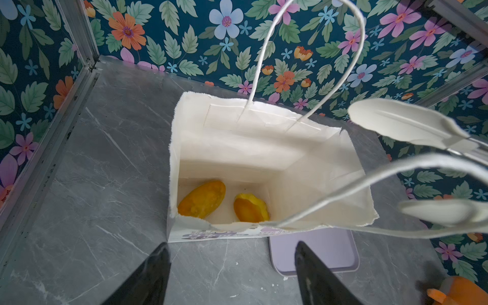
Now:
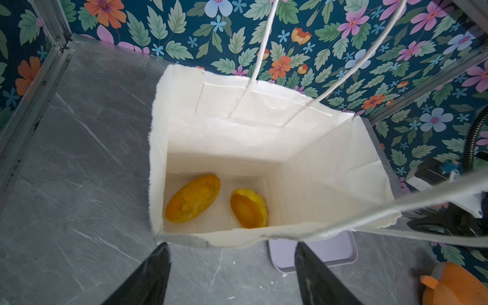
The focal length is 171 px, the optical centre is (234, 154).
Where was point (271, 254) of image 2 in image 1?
[272, 257]
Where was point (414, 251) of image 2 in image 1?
[422, 264]
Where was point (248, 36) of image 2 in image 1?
[253, 54]
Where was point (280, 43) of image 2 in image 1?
[283, 59]
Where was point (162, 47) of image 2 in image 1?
[176, 65]
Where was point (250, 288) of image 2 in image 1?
[251, 288]
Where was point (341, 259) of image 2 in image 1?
[343, 267]
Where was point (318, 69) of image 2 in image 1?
[321, 83]
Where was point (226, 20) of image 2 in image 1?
[234, 41]
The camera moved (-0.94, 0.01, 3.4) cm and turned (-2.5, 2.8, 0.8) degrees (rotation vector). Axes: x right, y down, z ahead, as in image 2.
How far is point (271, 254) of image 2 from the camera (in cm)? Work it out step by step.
Match in image 1: (272, 257)
Lens distortion: small, but non-square pixels can throw off triangulation
Estimated depth: about 37.0 cm
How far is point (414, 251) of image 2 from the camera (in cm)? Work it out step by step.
Match in image 1: (422, 264)
Lens distortion: small, but non-square pixels can throw off triangulation
Estimated depth: about 55.4 cm
